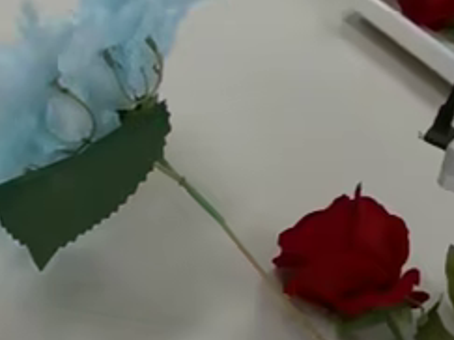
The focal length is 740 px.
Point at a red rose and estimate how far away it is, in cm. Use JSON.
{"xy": [348, 251], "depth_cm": 41.3}
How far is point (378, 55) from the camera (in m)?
0.734
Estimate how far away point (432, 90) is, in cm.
73.0
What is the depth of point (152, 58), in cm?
37.4
